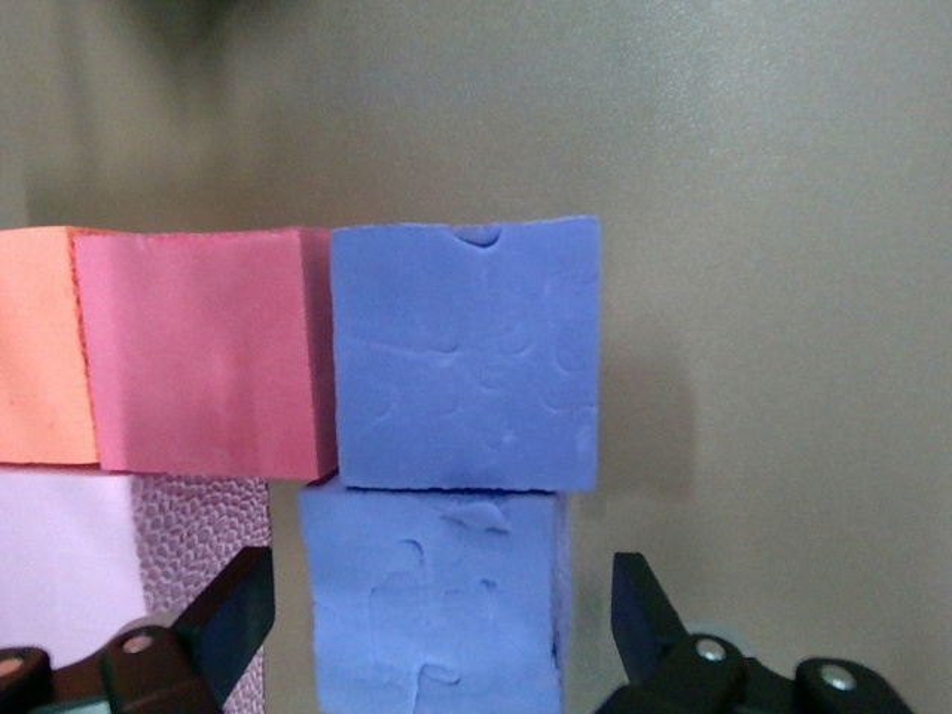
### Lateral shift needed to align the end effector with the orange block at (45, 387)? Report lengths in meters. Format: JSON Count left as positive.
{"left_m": 0.099}

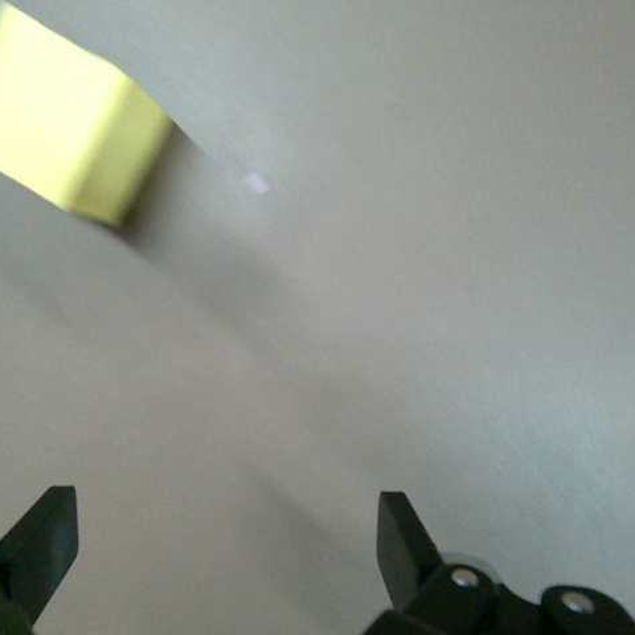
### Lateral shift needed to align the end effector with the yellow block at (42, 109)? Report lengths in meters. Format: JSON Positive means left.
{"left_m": 0.082}

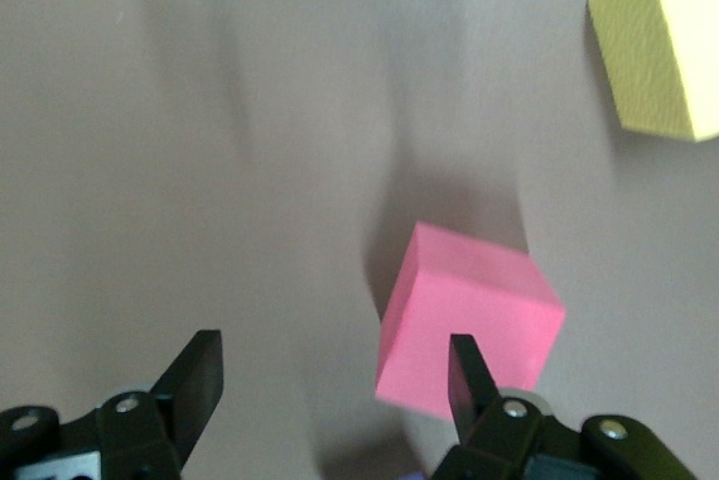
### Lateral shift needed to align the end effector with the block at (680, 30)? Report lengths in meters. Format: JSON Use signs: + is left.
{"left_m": -0.117}

